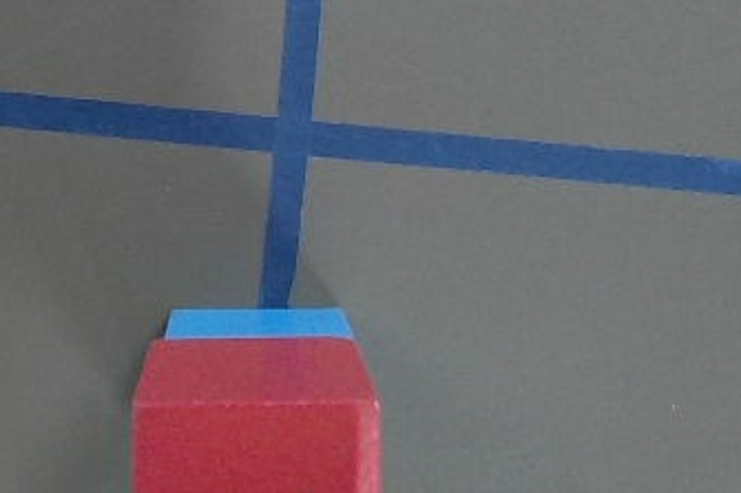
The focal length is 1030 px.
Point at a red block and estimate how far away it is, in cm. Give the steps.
Pixel: (255, 429)
Opposite edges: (136, 484), (379, 484)
Size in pixels = 379 - 136 = 243 px
Actual size: about 5.0 cm
Distance from the camera = focal length * actual size / size in pixels = 1030 * 5.0 / 243 = 21.2 cm
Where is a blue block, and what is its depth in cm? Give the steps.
Pixel: (186, 321)
Opposite edges: (169, 324), (348, 322)
Size in pixels = sqrt((348 - 169)^2 + (324 - 322)^2) = 179 px
Actual size: about 5.0 cm
Distance from the camera = focal length * actual size / size in pixels = 1030 * 5.0 / 179 = 28.8 cm
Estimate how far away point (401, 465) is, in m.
0.307
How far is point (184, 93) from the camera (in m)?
0.290
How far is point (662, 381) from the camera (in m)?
0.303
